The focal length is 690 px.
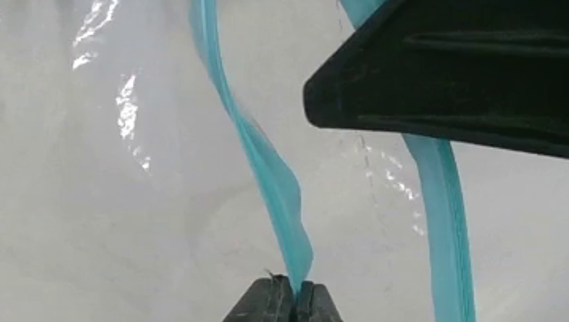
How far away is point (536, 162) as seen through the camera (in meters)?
0.47

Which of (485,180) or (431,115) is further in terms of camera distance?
(485,180)

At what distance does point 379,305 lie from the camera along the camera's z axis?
39.3cm

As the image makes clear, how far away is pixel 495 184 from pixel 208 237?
19.6 cm

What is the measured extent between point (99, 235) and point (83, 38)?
0.11 metres

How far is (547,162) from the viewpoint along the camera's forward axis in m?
0.47

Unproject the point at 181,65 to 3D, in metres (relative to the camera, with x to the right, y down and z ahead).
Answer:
(-0.060, -0.055, 0.412)

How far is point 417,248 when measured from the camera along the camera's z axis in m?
0.42

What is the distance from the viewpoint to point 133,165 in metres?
0.38

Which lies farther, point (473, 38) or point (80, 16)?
point (80, 16)

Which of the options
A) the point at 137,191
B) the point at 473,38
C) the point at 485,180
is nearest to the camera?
the point at 473,38

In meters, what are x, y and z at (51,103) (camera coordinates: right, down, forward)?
(-0.126, -0.030, 0.384)

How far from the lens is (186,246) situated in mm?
375

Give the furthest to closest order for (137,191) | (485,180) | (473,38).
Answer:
1. (485,180)
2. (137,191)
3. (473,38)

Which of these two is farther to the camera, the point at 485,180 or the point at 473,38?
the point at 485,180

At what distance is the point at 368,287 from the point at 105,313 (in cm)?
14.7

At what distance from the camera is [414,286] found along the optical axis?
1.327 feet

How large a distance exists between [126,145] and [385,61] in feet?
0.78

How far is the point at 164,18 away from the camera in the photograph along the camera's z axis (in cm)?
41.7

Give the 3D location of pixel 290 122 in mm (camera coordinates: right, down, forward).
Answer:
(4, -23, 425)

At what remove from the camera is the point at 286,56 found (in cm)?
44.3

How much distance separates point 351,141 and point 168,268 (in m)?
0.14
